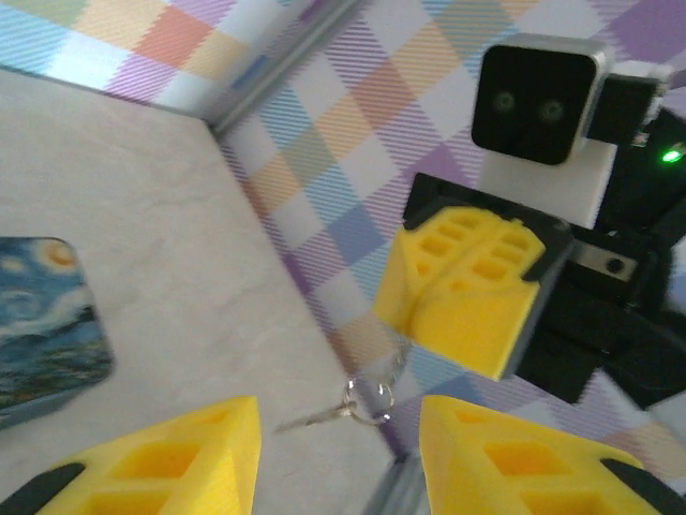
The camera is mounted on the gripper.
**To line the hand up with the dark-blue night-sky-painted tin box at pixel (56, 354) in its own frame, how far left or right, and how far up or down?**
left 205mm / down 124mm

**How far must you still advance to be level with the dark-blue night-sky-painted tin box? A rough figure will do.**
~175mm

